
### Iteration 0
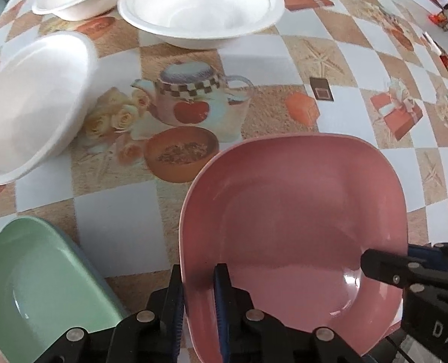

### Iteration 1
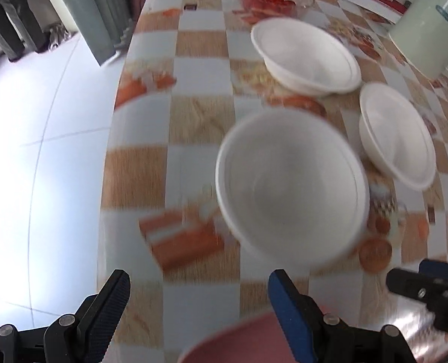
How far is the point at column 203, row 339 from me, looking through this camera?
approximately 0.163 m
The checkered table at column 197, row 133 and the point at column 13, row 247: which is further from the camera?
the point at column 13, row 247
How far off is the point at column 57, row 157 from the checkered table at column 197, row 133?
approximately 0.848 m
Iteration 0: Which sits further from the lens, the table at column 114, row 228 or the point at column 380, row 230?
the table at column 114, row 228
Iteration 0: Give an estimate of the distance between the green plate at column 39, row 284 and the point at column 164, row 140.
approximately 0.167 m
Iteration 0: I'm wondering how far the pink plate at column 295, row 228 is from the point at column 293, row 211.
approximately 0.011 m
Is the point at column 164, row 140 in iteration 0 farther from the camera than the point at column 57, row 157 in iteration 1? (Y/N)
N
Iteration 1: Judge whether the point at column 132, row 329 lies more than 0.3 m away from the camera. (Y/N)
N
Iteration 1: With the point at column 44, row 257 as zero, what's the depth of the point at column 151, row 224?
approximately -0.458 m
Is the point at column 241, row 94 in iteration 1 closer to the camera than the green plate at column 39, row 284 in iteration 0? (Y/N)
N
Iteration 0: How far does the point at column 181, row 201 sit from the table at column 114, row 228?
approximately 0.056 m
